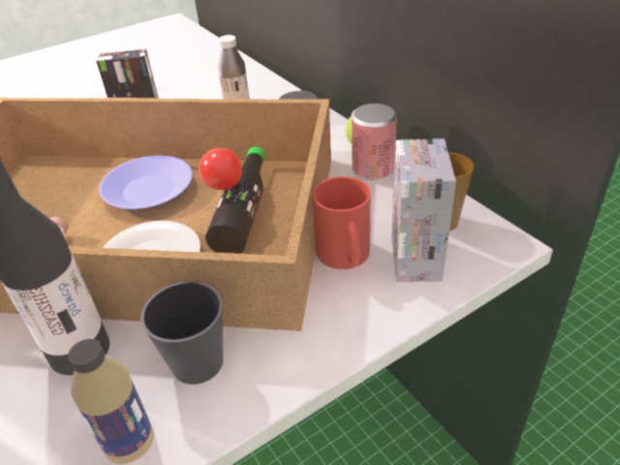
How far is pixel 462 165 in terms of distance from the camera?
833 mm

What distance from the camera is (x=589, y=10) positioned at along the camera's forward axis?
692 millimetres

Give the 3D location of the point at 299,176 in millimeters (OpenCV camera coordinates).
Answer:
(-18, -97, 991)

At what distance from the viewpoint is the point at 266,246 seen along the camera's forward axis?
856 millimetres

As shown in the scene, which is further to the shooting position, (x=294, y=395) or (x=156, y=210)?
(x=156, y=210)

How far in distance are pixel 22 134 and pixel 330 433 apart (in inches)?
39.43

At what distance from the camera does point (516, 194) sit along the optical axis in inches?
36.07

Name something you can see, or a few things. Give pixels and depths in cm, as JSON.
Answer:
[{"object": "can", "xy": [373, 140], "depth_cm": 92.2}, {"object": "box", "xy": [421, 209], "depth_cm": 70.4}, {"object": "plate", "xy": [145, 182], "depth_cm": 99.7}, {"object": "bottle", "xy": [237, 208], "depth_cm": 83.7}]

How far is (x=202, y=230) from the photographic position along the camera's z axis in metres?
0.894

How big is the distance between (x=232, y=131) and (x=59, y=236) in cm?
45.6

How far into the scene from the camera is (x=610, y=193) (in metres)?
2.156

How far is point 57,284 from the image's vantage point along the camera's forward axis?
0.616 meters

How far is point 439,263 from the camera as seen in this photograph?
2.501 ft

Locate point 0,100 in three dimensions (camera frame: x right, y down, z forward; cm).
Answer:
(-55.7, -23.8, 102.3)

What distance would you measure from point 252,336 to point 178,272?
127 millimetres

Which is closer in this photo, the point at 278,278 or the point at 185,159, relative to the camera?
the point at 278,278

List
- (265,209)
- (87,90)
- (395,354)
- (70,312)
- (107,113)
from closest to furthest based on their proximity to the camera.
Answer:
1. (70,312)
2. (395,354)
3. (265,209)
4. (107,113)
5. (87,90)

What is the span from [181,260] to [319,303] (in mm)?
199
